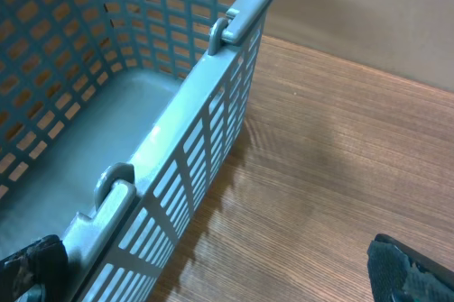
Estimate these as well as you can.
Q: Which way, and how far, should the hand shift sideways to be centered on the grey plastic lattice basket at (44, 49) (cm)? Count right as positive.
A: -21.2
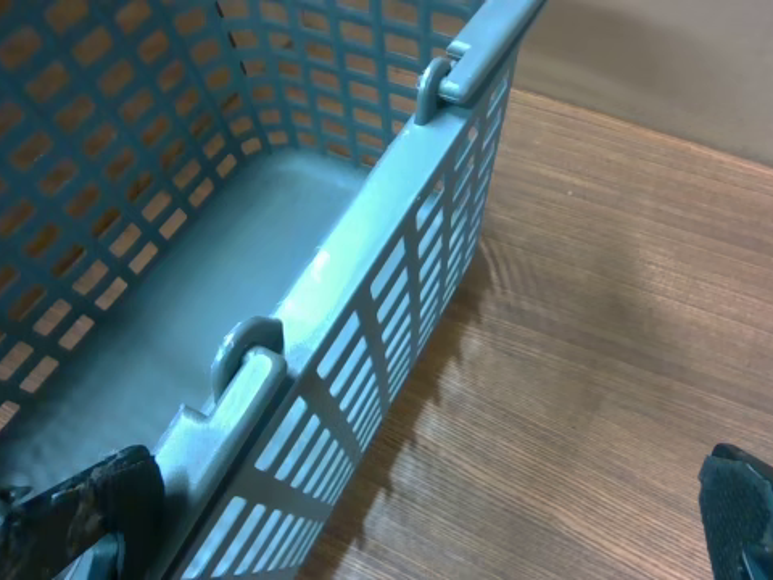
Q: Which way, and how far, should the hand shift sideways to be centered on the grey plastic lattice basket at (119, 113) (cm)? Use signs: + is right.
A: -21.3
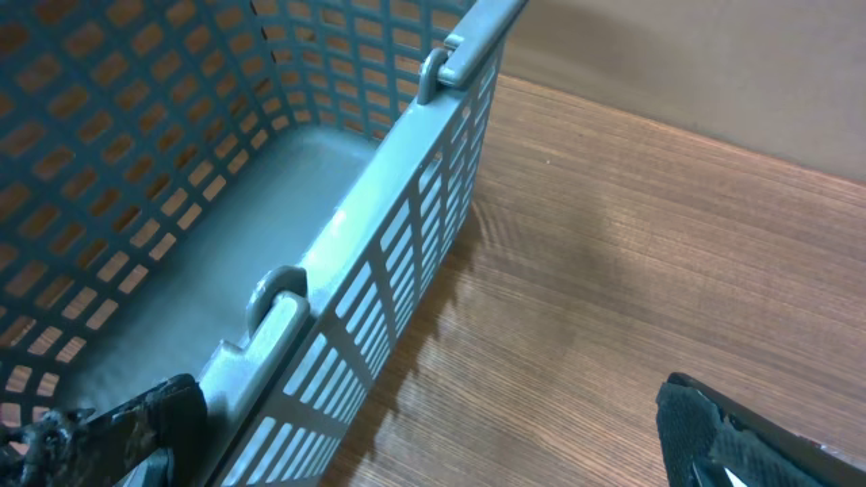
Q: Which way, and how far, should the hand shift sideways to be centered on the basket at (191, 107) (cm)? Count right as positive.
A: -21.1
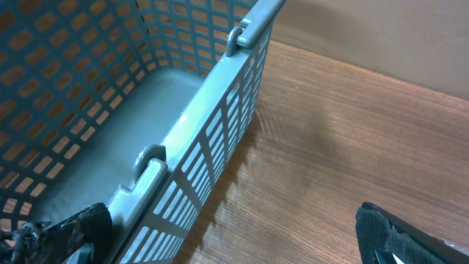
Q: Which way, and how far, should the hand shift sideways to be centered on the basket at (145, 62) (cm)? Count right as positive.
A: -17.6
